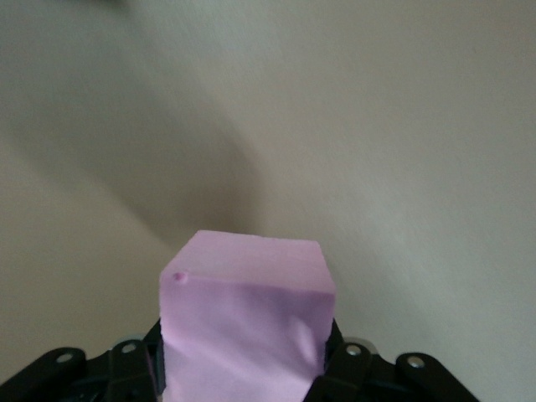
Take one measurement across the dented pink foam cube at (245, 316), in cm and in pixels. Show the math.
Physical size ≈ 6.1 cm
Opposite edges: (161, 316), (332, 316)
Size in pixels = 332 - 161 = 171 px
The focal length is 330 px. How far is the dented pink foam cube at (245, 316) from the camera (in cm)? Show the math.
Depth = focal length · physical size / size in pixels = 330 · 6.1 / 171 = 11.8 cm
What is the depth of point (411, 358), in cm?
10.8
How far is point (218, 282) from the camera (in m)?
0.111
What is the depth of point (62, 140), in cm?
22.2
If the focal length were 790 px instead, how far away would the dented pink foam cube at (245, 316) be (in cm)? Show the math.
Depth = focal length · physical size / size in pixels = 790 · 6.1 / 171 = 28.2 cm
